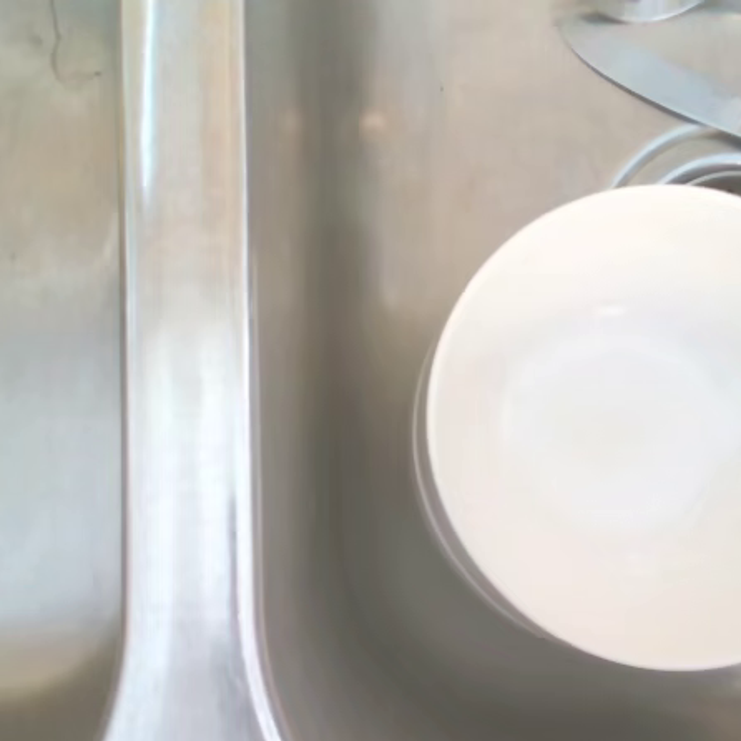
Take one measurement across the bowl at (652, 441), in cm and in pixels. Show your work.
Real size ≈ 15.7 cm
Edges: (652, 186), (652, 668)
Size in the image = 668 - 186 = 482 px
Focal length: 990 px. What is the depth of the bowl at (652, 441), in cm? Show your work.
Depth = focal length * real size / size in the image = 990 * 15.7 / 482 = 32.2 cm
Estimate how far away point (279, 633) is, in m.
0.24
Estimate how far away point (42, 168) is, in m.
0.43
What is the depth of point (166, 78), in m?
0.23
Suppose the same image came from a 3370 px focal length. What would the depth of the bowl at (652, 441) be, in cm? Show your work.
Depth = focal length * real size / size in the image = 3370 * 15.7 / 482 = 109.8 cm
